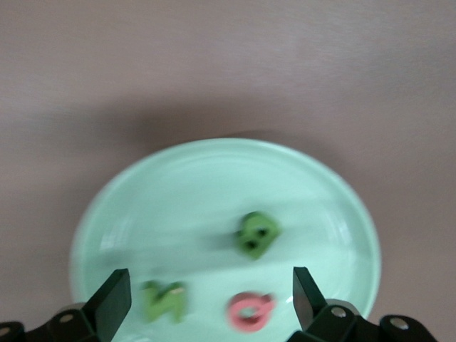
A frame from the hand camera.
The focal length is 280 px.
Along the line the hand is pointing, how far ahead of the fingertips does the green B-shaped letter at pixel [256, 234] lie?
Estimated 2.4cm.
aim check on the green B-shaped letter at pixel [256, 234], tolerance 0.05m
Yep
